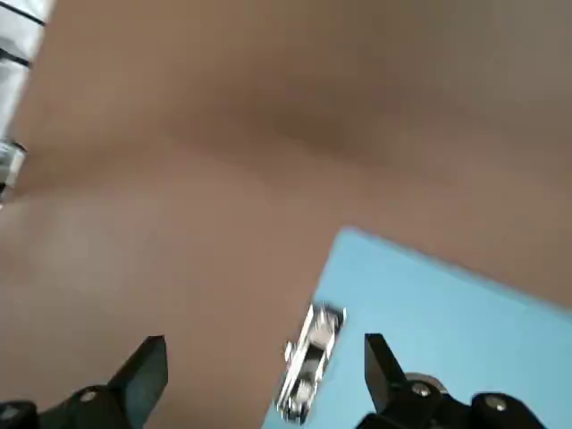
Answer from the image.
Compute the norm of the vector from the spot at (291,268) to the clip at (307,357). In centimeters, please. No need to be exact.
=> 7 cm
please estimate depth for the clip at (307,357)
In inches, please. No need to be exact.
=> 11 in
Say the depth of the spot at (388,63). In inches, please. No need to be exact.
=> 11 in
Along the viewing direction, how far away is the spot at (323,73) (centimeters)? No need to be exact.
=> 28 cm
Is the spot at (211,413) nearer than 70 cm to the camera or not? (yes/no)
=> Yes
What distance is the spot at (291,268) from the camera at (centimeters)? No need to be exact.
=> 29 cm
